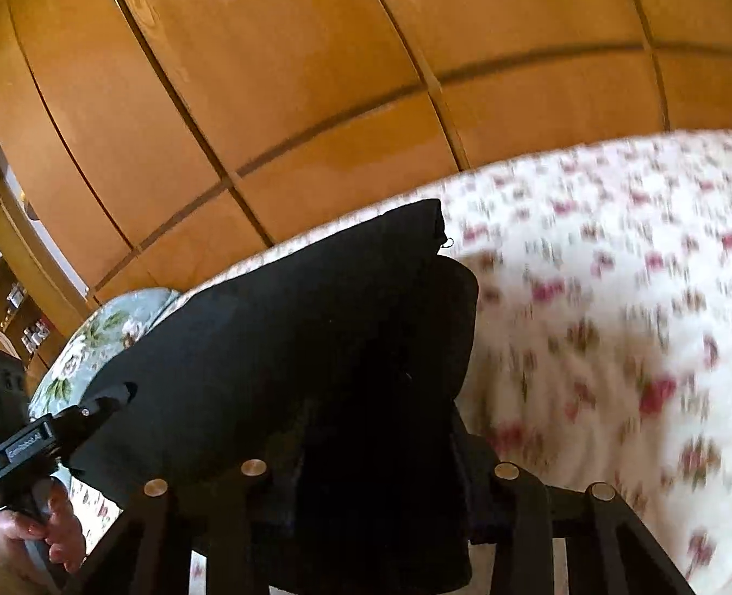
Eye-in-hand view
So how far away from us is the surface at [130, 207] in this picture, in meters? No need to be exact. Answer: 0.63 meters
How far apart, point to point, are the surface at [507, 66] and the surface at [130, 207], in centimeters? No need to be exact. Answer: 81 centimeters
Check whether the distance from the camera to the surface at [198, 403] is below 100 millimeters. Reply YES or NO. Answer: NO
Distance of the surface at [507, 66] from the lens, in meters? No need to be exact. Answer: 0.36 meters
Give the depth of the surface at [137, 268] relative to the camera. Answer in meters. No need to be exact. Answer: 0.76 meters
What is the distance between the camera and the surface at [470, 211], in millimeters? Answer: 357 millimeters
